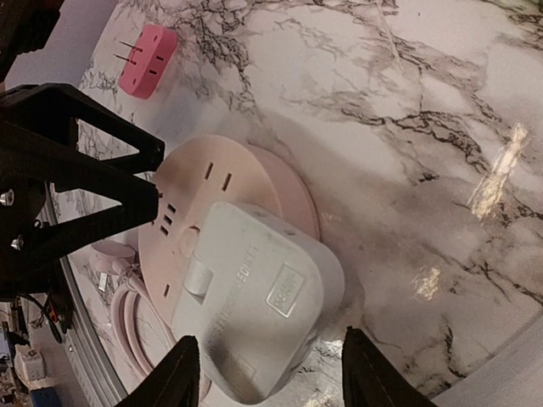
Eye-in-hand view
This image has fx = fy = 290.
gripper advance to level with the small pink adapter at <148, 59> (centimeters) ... 17.2
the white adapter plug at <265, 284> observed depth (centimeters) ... 8.5
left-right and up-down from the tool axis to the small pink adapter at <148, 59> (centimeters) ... 9.4 to the left, then 10.1 up
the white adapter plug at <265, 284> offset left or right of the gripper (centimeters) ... 0.1 to the left
